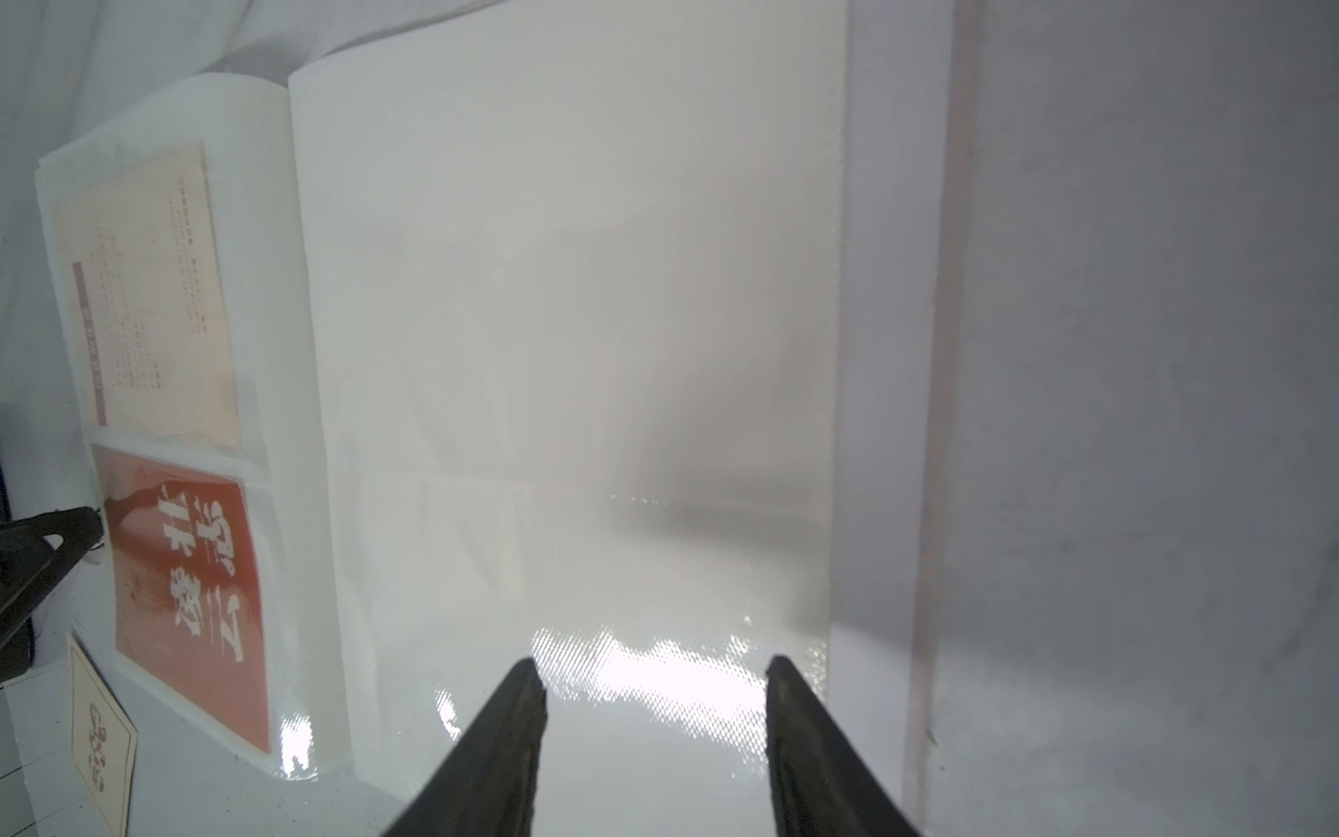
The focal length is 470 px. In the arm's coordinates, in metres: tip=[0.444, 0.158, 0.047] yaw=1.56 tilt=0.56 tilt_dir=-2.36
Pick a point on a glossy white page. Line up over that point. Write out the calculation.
Glossy white page: pixel (569, 172)
Going straight down, the gripper lands at: (700, 616)
Gap right in the image: about -0.034 m
Gap up in the image: about 0.108 m
Image right, in the arm's axes = (cos(yaw), sin(yaw)) = (cos(1.56), sin(1.56)) = (0.011, 1.000)
Image up, in the arm's axes = (-sin(yaw), cos(yaw)) = (-1.000, 0.011)
Move = gap right * image right + gap up * image up = -0.034 * (0.011, 1.000) + 0.108 * (-1.000, 0.011) = (-0.108, -0.033) m
Goal = tip + move = (0.444, 0.158) + (-0.108, -0.033) = (0.336, 0.125) m
Length of the move = sqrt((-0.108)^2 + (-0.033)^2) = 0.113 m
Lined up before moving (within 0.02 m)? 0.113 >= 0.02, so no
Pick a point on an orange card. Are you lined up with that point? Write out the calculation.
Orange card: pixel (183, 553)
Going straight down, the gripper lands at: (700, 616)
Gap right in the image: about -0.223 m
Gap up in the image: about -0.012 m (measured in the arm's xy plane; from this camera angle, the point appears above the landing spot)
Image right, in the arm's axes = (cos(yaw), sin(yaw)) = (cos(1.56), sin(1.56)) = (0.011, 1.000)
Image up, in the arm's axes = (-sin(yaw), cos(yaw)) = (-1.000, 0.011)
Move = gap right * image right + gap up * image up = -0.223 * (0.011, 1.000) + (-0.012) * (-1.000, 0.011) = (0.010, -0.223) m
Goal = tip + move = (0.444, 0.158) + (0.010, -0.223) = (0.454, -0.065) m
Length of the move = sqrt(0.010^2 + (-0.223)^2) = 0.223 m
Lined up (within 0.02 m)? 0.223 >= 0.02, so no
